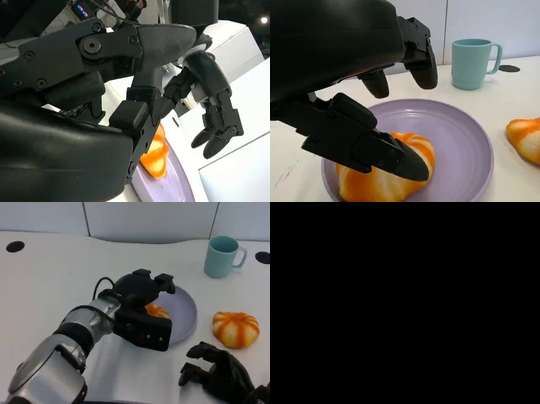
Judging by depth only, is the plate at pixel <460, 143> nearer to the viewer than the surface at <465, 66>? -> Yep.
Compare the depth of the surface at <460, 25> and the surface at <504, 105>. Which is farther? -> The surface at <460, 25>.
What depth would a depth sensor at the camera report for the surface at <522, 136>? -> About 20.7 centimetres.
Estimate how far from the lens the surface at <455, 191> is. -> About 17.3 centimetres.
